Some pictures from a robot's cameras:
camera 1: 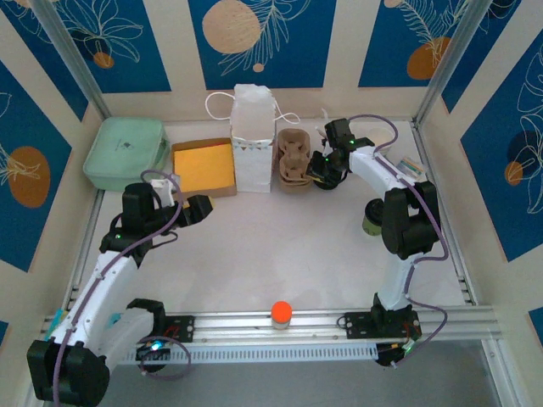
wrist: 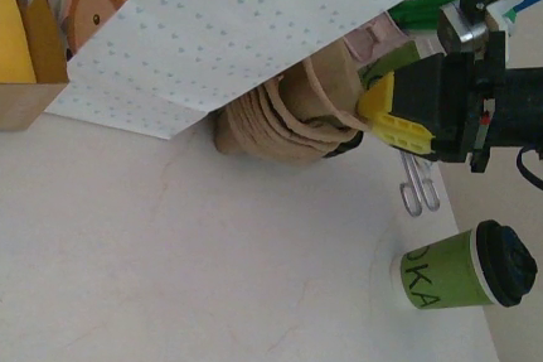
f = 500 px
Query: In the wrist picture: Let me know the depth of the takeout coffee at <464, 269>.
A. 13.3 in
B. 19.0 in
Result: B.
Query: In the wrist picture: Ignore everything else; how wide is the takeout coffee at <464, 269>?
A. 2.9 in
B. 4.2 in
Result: A.
